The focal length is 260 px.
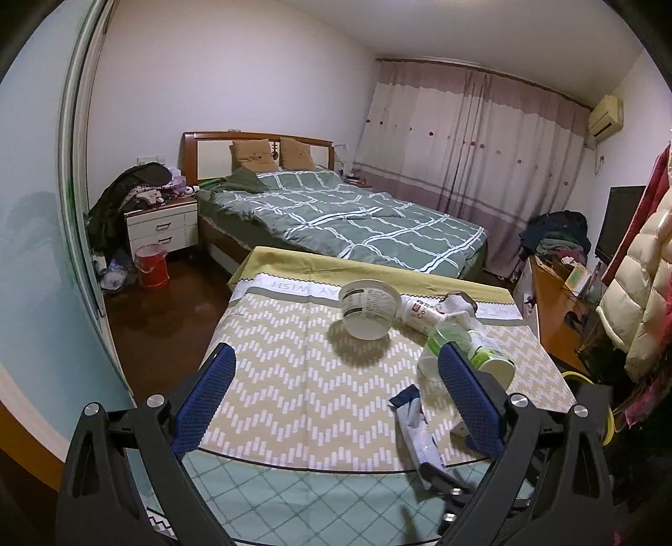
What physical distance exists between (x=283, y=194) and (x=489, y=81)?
2.985 m

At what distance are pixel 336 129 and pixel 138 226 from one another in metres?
2.698

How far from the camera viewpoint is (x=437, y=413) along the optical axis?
0.884 feet

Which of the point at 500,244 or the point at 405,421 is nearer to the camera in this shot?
the point at 405,421

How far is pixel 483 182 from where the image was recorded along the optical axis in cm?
262.2

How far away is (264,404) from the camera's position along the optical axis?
0.830 feet

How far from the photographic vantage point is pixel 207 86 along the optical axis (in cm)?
164.0

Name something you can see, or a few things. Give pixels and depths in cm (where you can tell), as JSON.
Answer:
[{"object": "white tube", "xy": [420, 313], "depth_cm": 39.3}, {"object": "green-labelled plastic bottle", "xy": [446, 334], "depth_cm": 30.4}, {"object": "table", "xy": [294, 378], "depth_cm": 29.4}, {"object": "bed", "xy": [357, 223], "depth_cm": 148.0}, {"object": "red bucket", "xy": [151, 267], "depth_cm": 143.1}, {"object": "clear plastic cup", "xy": [370, 309]}]

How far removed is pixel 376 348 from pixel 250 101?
2651 millimetres

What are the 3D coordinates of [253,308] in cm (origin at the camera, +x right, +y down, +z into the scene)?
(-12.6, 5.0, 39.6)

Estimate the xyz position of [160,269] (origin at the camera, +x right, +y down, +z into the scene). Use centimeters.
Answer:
(-119.6, -5.1, 149.6)

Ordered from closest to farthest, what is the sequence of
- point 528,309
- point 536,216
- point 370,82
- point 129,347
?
1. point 129,347
2. point 528,309
3. point 536,216
4. point 370,82

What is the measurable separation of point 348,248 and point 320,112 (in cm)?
250.9

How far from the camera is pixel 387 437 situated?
23.7cm

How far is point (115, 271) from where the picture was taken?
1.361m

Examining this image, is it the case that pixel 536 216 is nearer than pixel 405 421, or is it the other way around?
pixel 405 421

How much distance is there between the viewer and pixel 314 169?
2675 mm

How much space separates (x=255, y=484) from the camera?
16.9cm
